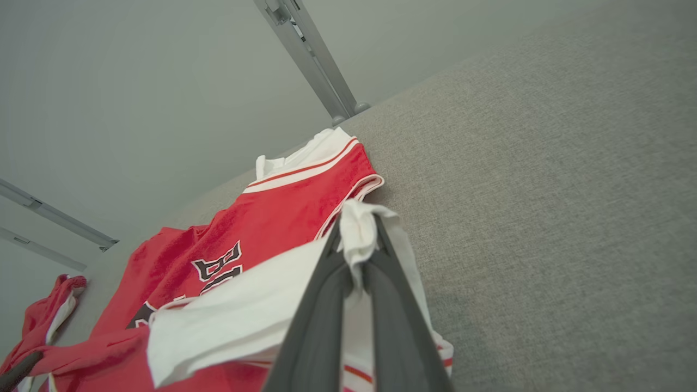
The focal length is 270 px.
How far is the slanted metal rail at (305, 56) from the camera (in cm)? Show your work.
Actual span ≈ 7.7 cm
Edges: (295, 64), (325, 44)
Span in pixels = √((325 - 295)² + (64 - 44)²) = 36 px
Depth = focal length · actual span / span in pixels = 270 · 7.7 / 36 = 57.8 cm
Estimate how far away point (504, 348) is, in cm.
13.3
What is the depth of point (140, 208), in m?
0.886
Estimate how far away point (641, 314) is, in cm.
11.6
